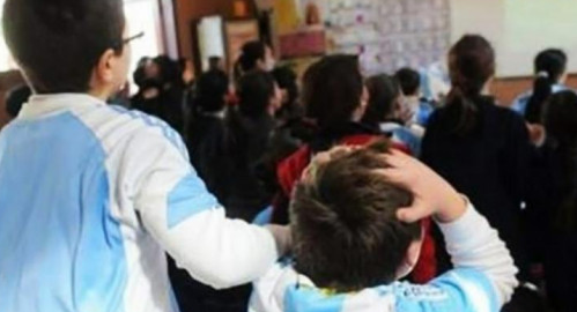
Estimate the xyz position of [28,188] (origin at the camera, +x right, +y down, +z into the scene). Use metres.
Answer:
(-0.34, 0.04, 0.93)

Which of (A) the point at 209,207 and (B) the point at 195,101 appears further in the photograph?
(B) the point at 195,101

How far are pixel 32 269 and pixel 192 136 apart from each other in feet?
7.84

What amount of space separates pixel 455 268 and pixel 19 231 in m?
0.61

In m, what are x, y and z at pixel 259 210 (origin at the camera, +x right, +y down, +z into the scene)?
(-0.12, 0.22, 2.85)

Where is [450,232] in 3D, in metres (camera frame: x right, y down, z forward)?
(0.23, 0.11, 0.99)

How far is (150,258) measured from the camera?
1.00 metres

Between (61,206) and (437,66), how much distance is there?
5.71 metres

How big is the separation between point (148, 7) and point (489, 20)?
10.7ft

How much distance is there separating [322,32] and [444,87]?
1.98 meters

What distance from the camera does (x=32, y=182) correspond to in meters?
0.93

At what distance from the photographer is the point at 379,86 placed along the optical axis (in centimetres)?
248

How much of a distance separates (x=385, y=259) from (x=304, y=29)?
6511 millimetres

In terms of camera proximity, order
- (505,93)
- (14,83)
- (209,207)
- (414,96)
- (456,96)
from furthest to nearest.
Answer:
(505,93), (14,83), (414,96), (456,96), (209,207)

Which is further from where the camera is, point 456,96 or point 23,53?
point 456,96

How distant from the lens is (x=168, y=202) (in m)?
0.88

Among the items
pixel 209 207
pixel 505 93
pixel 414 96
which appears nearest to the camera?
pixel 209 207

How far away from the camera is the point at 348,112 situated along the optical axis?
180 centimetres

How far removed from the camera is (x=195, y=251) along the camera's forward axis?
881 millimetres

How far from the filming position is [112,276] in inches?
37.1

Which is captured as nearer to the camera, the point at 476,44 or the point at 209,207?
the point at 209,207

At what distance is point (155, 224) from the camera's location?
2.91 feet

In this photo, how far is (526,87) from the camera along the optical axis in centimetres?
608
